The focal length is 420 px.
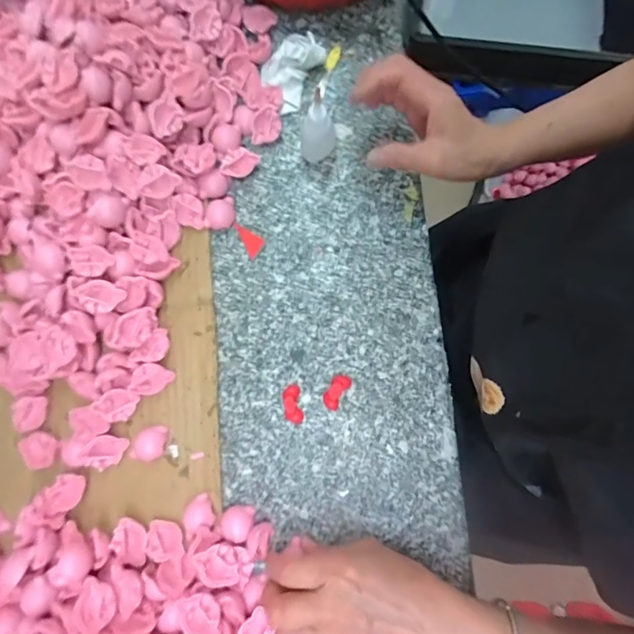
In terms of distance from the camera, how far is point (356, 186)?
0.409 metres

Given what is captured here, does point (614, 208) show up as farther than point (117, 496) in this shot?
No

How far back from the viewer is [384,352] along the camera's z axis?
0.380 metres

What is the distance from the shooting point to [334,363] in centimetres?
38.1

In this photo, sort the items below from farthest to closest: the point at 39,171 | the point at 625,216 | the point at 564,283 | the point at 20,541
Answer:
1. the point at 39,171
2. the point at 20,541
3. the point at 564,283
4. the point at 625,216

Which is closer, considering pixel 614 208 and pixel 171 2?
pixel 614 208

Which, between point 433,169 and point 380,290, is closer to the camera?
point 433,169

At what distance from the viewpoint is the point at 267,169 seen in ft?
1.367

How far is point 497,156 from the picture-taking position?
35.1cm

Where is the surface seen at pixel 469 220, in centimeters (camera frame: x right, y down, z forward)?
(16.8, -10.6, 45.8)

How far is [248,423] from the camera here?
375 millimetres

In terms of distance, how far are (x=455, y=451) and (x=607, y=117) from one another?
305 millimetres

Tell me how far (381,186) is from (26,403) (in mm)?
381

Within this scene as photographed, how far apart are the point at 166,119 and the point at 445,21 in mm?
1295

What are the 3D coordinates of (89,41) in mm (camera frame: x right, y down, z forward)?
(-197, -238, 360)

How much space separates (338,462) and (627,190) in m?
0.284

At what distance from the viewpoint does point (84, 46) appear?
0.360 meters

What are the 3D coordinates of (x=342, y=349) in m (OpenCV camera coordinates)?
(0.023, 0.030, 0.382)

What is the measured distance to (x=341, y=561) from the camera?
12.04 inches

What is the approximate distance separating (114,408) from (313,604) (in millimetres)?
225

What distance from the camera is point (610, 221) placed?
0.228m

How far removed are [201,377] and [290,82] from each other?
303mm

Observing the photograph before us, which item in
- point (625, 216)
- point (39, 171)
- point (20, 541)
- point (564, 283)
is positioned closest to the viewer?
point (625, 216)
